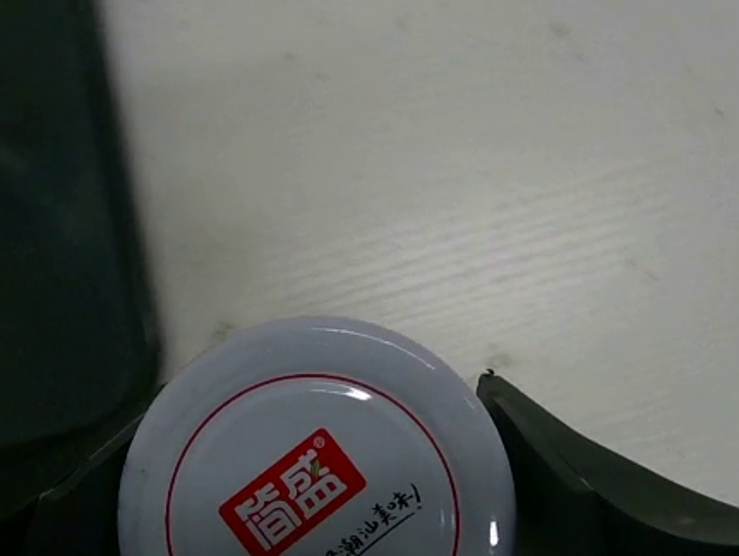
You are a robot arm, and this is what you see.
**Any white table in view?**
Yep.

